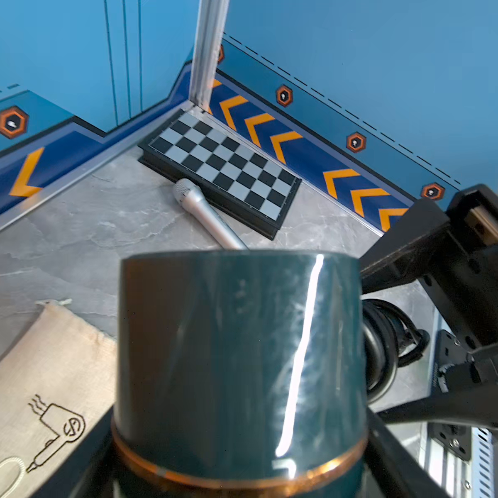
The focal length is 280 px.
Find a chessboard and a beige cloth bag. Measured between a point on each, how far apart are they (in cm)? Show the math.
Chessboard: at (189, 149), depth ≈ 57.4 cm
Beige cloth bag: at (32, 410), depth ≈ 32.7 cm
Difference in the image plane ≈ 39.1 cm
Depth difference = 57.4 - 32.7 = 24.7 cm
Total distance = √(difference in the image plane² + depth difference²) = √(39.1² + 24.7²) = 46.2 cm
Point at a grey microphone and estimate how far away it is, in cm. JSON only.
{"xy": [189, 196], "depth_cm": 50.6}
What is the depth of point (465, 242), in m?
0.158
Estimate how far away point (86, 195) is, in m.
0.496
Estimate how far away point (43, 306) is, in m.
0.389
